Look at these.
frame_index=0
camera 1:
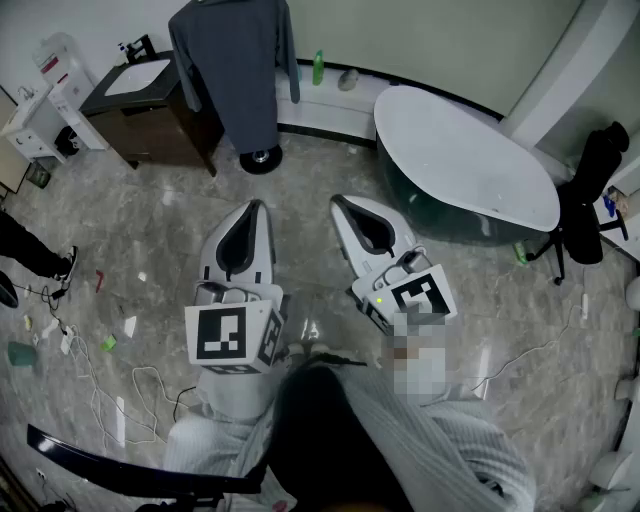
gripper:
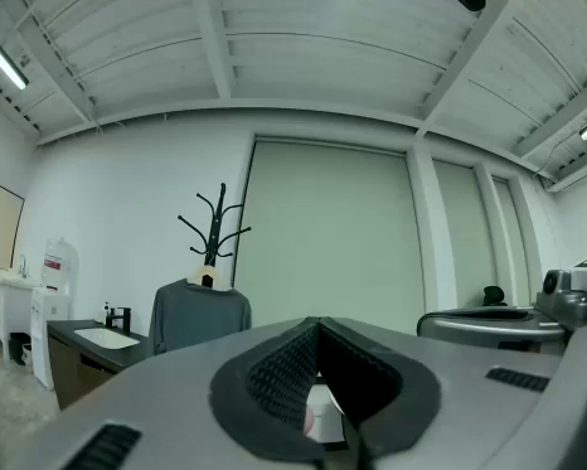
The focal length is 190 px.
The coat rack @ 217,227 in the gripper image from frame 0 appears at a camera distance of 1.0 m.
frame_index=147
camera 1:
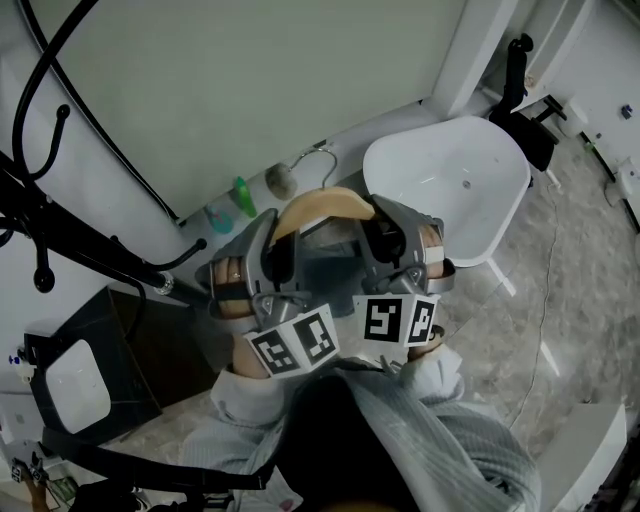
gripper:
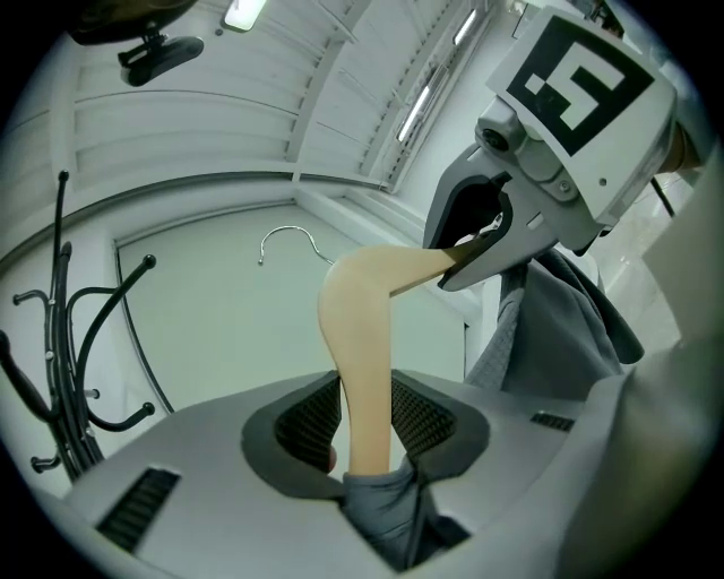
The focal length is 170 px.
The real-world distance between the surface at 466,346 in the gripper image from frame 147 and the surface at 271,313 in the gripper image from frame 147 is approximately 1.3 m.
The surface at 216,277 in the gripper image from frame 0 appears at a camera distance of 0.9 m.
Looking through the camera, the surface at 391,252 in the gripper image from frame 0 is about 1.5 m away.
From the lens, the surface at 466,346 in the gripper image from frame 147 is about 1.1 m away.
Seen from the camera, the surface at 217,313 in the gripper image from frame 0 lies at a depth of 0.9 m.
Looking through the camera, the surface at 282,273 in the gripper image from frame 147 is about 0.9 m away.
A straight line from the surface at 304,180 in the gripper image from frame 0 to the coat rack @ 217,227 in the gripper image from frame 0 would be 0.9 m long.
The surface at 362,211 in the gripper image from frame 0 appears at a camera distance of 1.6 m.
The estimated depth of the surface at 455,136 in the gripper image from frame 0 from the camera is 1.5 m.
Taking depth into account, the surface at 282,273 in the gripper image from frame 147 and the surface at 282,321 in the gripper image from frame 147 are 0.3 m apart.
